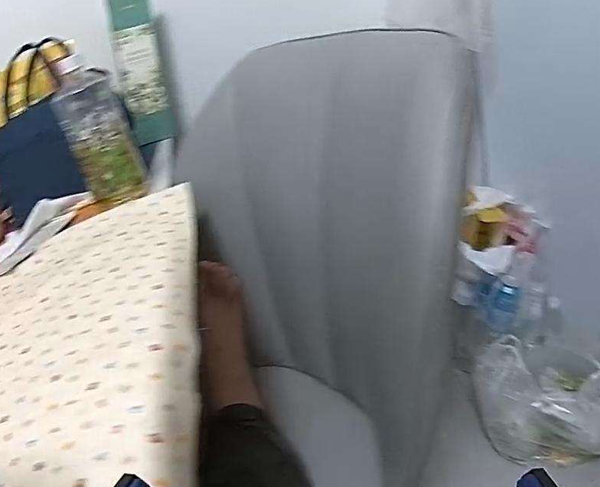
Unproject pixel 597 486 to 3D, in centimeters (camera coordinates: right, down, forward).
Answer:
(63.7, 48.9, 76.3)

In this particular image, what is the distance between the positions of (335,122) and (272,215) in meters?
0.158

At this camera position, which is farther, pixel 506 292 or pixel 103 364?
pixel 506 292

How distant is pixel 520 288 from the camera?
3.078ft

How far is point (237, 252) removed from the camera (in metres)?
0.668

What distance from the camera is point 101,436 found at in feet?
0.867

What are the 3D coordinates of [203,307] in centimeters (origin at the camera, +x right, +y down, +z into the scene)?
(-13.0, 8.4, 63.0)

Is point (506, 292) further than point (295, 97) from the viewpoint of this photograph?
Yes

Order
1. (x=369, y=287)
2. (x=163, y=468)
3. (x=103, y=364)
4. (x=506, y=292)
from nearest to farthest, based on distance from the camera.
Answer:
(x=163, y=468)
(x=103, y=364)
(x=369, y=287)
(x=506, y=292)

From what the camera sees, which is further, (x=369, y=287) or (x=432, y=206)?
(x=369, y=287)

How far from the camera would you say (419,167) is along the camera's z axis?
37.0 centimetres

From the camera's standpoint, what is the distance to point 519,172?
3.455ft

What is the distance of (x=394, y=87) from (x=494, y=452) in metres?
0.858

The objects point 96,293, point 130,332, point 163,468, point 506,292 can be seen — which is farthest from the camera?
point 506,292

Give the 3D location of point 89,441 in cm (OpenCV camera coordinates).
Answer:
(-13.8, 12.0, 26.3)

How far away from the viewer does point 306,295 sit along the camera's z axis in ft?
2.072

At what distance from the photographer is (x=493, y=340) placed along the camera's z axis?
0.927 meters

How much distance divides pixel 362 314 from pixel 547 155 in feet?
2.223

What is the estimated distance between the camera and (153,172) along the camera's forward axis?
2.476 feet

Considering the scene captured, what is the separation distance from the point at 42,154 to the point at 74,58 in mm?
173

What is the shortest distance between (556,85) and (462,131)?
2.082 feet

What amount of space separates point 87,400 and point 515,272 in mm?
910

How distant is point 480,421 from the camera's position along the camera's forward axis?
935mm
